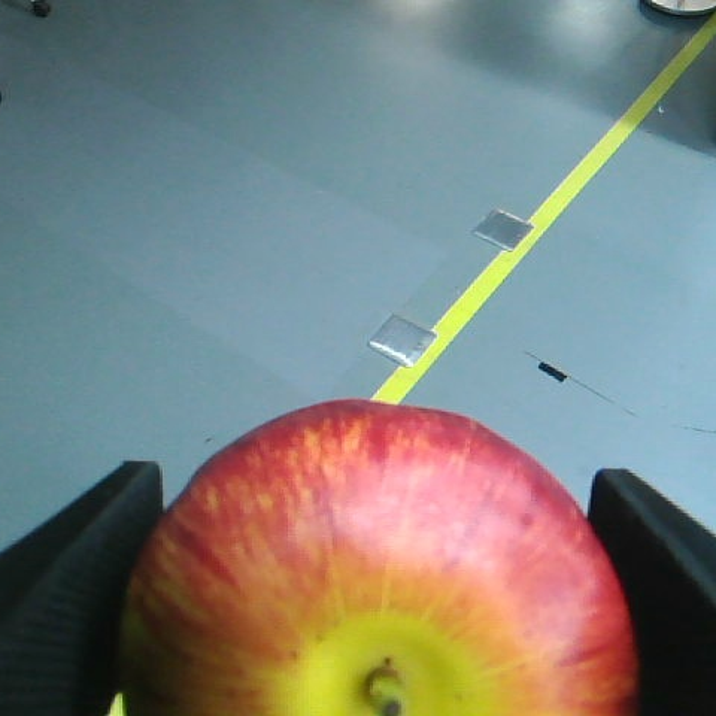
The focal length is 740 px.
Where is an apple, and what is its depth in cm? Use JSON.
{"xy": [367, 558], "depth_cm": 9.4}
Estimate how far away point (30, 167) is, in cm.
206.3
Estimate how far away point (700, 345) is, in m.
1.633
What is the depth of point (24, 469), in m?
1.474
